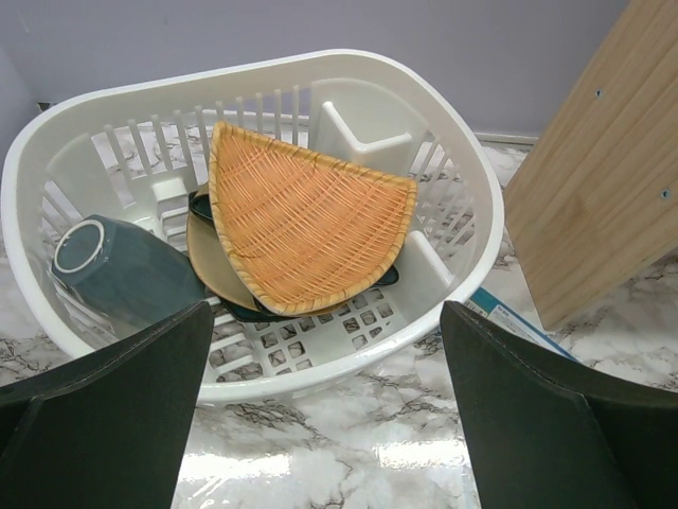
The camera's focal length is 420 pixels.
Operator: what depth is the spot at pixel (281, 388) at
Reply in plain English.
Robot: The depth at the spot at pixel (281, 388) is 26.1 centimetres.
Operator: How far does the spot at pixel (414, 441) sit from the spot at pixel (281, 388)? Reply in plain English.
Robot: Measured point to point, the spot at pixel (281, 388) and the spot at pixel (414, 441) are 20.9 centimetres apart.
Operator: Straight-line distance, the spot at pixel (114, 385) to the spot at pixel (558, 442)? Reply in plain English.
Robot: The distance from the spot at pixel (114, 385) to the spot at pixel (558, 442) is 8.7 centimetres.
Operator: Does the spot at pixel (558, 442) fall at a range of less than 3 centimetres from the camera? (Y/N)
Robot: N
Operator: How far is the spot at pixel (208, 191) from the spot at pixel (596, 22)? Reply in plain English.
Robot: The spot at pixel (596, 22) lies at a distance from the spot at pixel (208, 191) of about 54.1 centimetres.
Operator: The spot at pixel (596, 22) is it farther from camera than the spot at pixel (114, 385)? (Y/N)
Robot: Y
